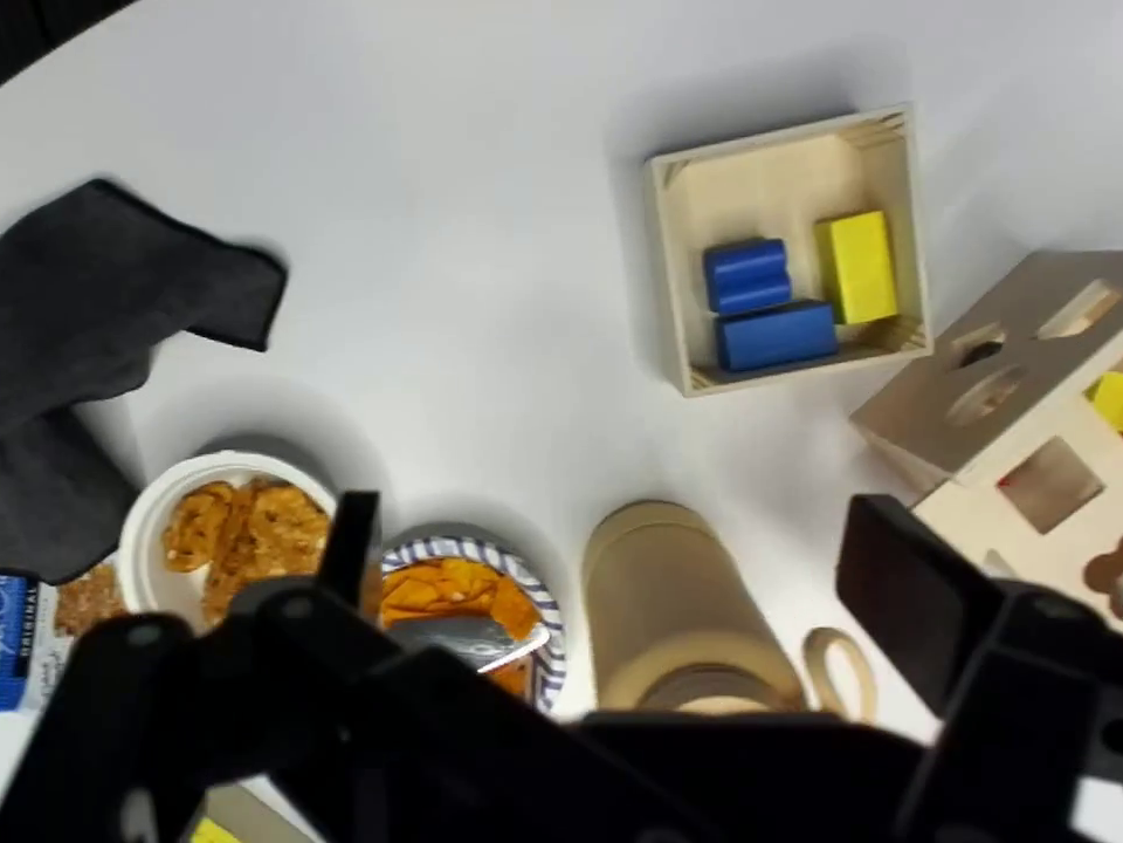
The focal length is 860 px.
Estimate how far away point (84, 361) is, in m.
0.499
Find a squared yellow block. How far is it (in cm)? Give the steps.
Position in the image: (852, 235)
Edge pixels: (848, 217), (866, 321)
Size in the image = √((866 − 848)² + (321 − 217)²) = 106 px
Actual size ≈ 5.9 cm
Distance from the camera = focal length × actual size ÷ size in the image = 860 × 5.9 ÷ 106 = 47.9 cm
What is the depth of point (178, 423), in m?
0.582
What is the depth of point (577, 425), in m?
0.552
